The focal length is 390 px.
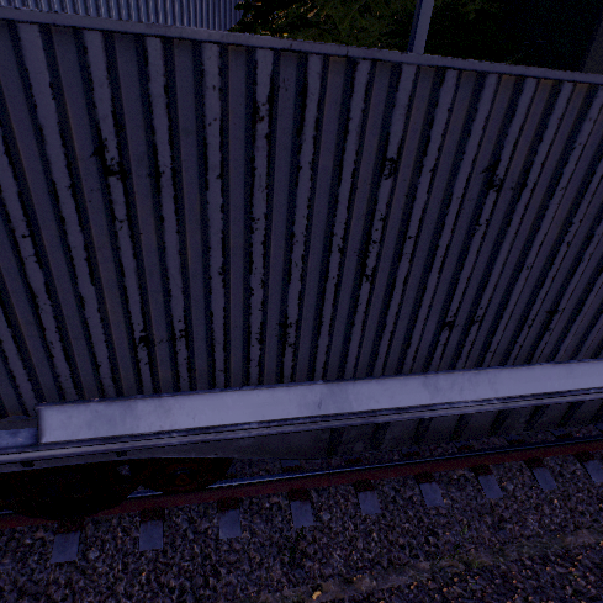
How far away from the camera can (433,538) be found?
161 inches

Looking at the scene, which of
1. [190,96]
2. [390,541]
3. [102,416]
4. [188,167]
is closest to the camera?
[190,96]

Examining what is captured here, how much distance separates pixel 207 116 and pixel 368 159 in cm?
103

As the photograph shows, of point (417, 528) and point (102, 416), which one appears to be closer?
point (102, 416)

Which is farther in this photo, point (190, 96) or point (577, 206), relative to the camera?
point (577, 206)

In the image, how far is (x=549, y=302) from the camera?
3648 mm

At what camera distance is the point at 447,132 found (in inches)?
105

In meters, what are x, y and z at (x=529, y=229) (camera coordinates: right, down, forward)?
(1.79, -0.55, 3.20)

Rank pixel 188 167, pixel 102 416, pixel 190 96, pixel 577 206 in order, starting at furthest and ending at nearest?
pixel 577 206, pixel 102 416, pixel 188 167, pixel 190 96

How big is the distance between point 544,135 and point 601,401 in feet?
10.8

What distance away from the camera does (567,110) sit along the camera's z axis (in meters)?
2.79

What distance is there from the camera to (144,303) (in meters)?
2.72

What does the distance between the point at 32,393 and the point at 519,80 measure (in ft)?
12.9

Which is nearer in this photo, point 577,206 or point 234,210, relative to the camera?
point 234,210

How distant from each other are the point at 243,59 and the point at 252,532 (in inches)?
159

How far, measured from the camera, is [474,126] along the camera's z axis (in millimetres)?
2657

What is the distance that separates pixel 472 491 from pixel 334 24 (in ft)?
25.7

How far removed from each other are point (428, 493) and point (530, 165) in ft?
11.6

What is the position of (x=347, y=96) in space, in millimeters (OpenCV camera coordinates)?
(262, -1185, 2404)

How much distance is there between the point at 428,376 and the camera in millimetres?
3650

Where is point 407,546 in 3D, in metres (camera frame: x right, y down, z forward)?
(1.10, 2.58, 3.98)

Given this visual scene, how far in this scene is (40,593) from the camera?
325cm

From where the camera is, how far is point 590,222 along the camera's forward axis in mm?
3304
